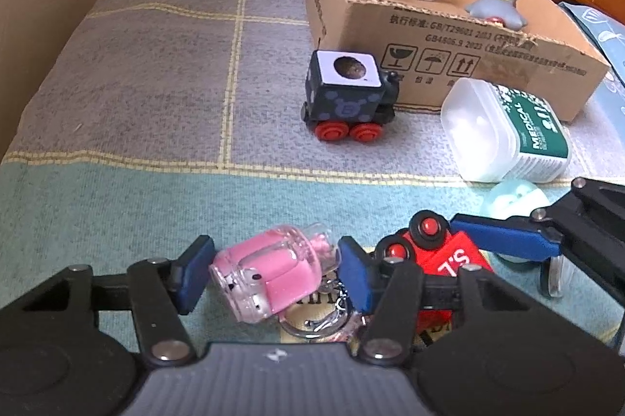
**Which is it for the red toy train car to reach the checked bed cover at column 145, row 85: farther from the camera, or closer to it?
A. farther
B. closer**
A

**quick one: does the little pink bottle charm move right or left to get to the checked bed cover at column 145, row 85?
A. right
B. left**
B

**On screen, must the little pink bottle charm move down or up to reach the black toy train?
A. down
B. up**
B

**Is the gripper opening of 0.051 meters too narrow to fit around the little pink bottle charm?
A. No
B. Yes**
A

